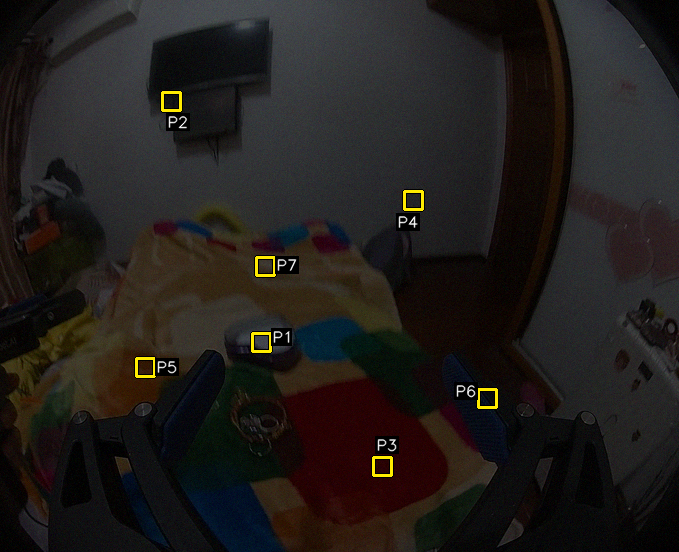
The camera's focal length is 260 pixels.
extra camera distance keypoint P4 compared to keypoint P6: 1609 millimetres
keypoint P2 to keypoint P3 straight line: 1819 millimetres
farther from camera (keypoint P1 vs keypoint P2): Keypoint P2
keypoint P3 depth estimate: 201 millimetres
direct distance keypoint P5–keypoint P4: 1760 millimetres
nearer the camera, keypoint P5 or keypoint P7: Keypoint P5
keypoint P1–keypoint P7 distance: 447 millimetres
